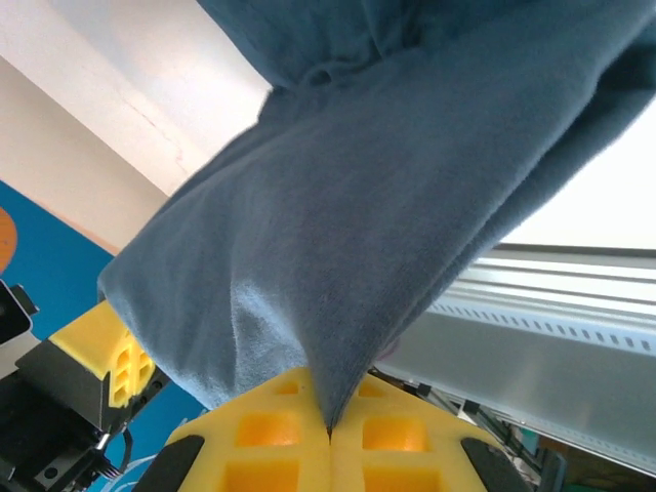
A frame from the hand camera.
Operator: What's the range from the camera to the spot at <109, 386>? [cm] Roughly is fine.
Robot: 21 cm.
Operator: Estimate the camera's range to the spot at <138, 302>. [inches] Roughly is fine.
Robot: 8 in.
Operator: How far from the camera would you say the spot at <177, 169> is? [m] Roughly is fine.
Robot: 0.56 m.
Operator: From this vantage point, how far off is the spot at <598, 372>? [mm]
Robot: 428 mm.
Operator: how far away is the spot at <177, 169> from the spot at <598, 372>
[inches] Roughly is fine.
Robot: 22 in.
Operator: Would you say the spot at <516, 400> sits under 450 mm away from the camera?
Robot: No.
